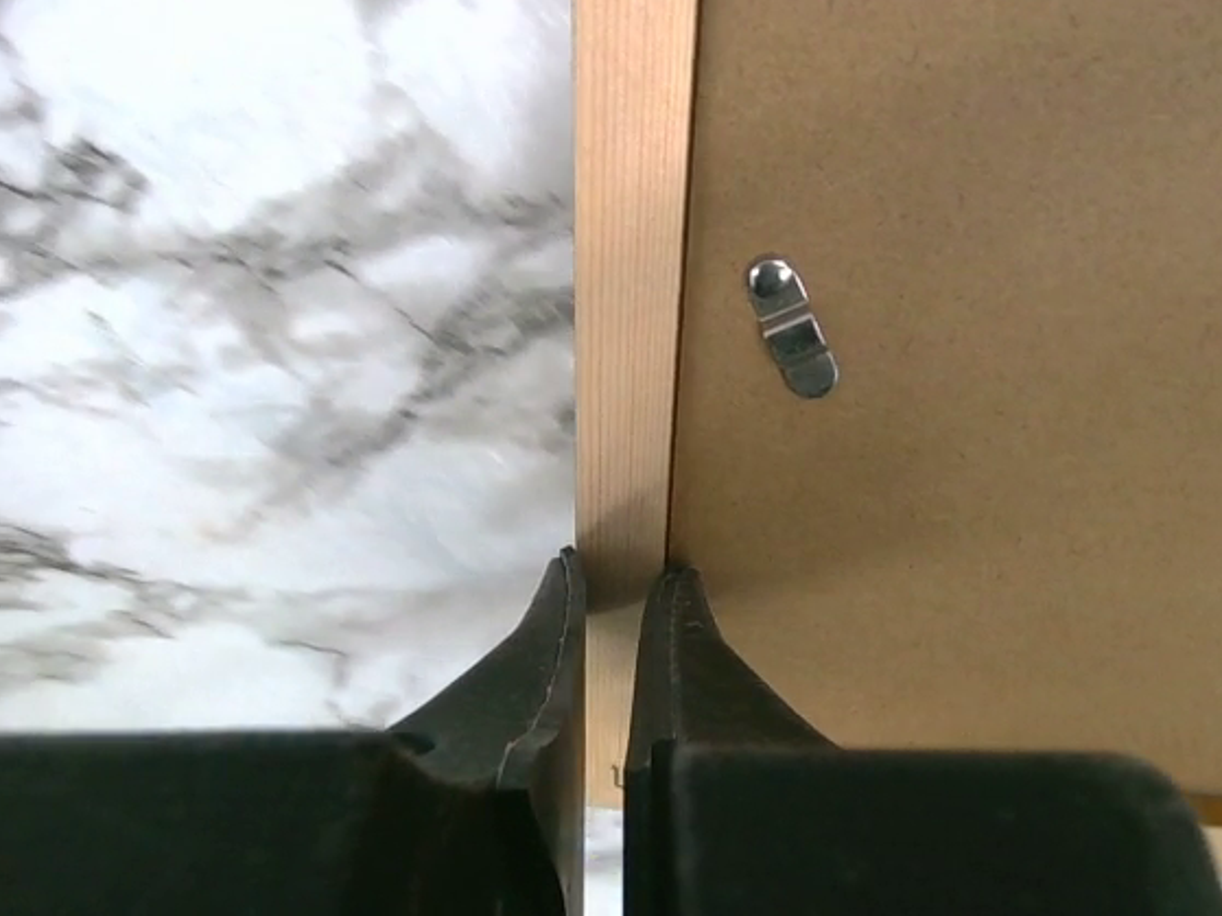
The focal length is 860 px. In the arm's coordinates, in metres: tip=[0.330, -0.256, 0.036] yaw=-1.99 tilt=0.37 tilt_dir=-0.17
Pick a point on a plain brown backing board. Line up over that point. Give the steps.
Plain brown backing board: pixel (1054, 180)
Going straight down, the gripper lands at: (633, 588)
Offset right in the picture ≈ 0.059 m
Offset up in the picture ≈ 0.068 m
Picture right, in the arm's axes = (cos(yaw), sin(yaw)) = (cos(-1.99), sin(-1.99)) = (-0.407, -0.913)
Picture up, in the arm's axes = (-sin(yaw), cos(yaw)) = (0.913, -0.407)
Move = offset right × picture right + offset up × picture up = 0.059 × (-0.407, -0.913) + 0.068 × (0.913, -0.407) = (0.038, -0.082) m
Goal = tip + move = (0.330, -0.256) + (0.038, -0.082) = (0.368, -0.338) m
Length of the move = √(0.038² + (-0.082)²) = 0.090 m
Lined up to begin with (within 0.02 m)? 0.090 ≥ 0.02, so no
